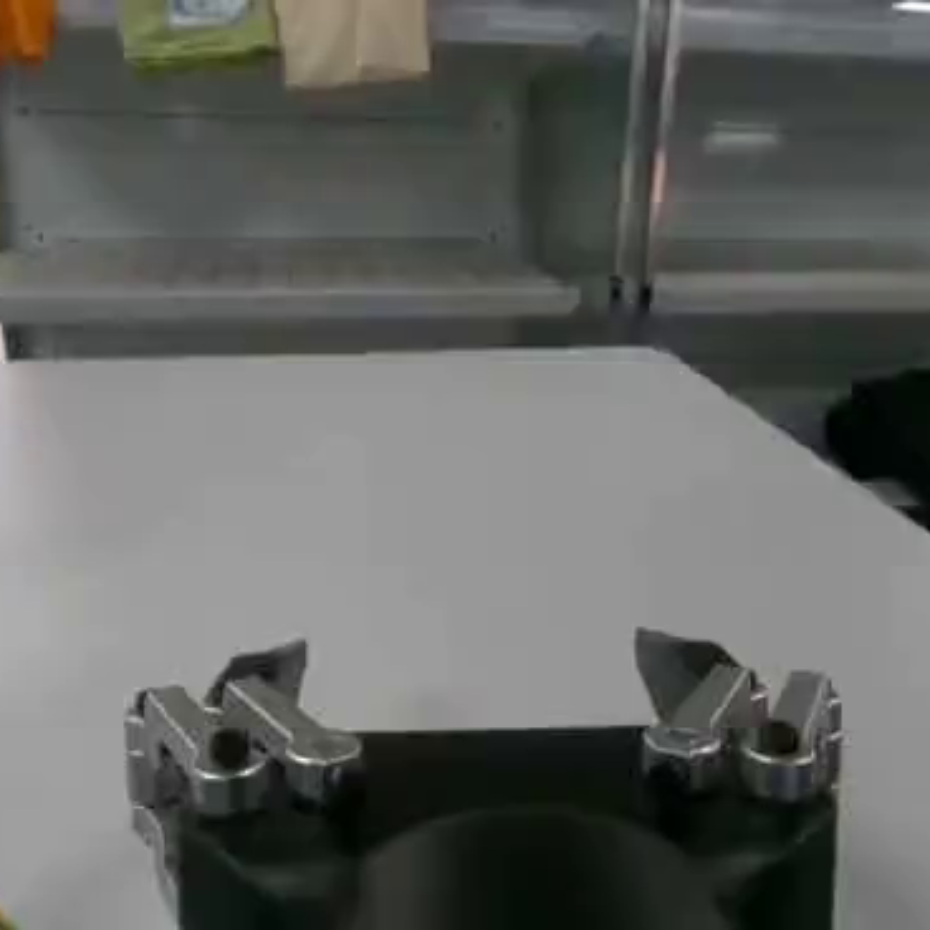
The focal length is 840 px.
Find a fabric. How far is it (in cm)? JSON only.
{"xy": [355, 39], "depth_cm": 106.2}
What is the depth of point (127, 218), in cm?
145.6
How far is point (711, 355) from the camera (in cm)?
169.6
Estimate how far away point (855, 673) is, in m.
0.308
